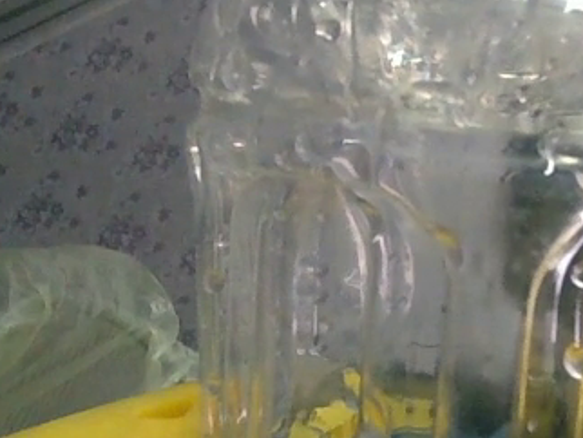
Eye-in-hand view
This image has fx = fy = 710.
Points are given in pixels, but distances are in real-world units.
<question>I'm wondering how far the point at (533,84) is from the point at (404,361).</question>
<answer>They're about 0.030 m apart.</answer>
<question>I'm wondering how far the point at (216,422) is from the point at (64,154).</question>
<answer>They're about 0.725 m apart.</answer>
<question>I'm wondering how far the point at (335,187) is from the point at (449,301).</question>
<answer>They're about 0.015 m apart.</answer>
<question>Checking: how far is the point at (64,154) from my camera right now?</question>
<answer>Depth: 0.764 m.</answer>
